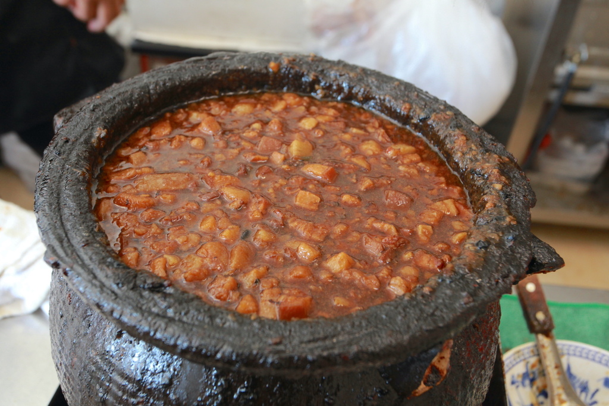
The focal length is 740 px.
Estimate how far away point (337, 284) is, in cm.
45.5
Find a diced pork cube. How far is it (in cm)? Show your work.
Position in the image: (320, 172)
Opposite edges: (302, 167), (336, 176)
Size in pixels = √((336 - 302)² + (176 - 167)²) = 35 px
Actual size ≈ 2.6 cm
Depth = focal length · actual size / size in pixels = 740 · 2.6 / 35 = 55.0 cm
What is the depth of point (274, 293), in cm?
44.1
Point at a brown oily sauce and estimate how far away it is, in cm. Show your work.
Position in the image: (282, 205)
Opposite edges: (97, 191), (471, 218)
Size in pixels = √((471 - 97)² + (218 - 191)²) = 375 px
Actual size ≈ 25.7 cm
Depth = focal length · actual size / size in pixels = 740 · 25.7 / 375 = 50.7 cm
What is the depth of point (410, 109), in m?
0.580
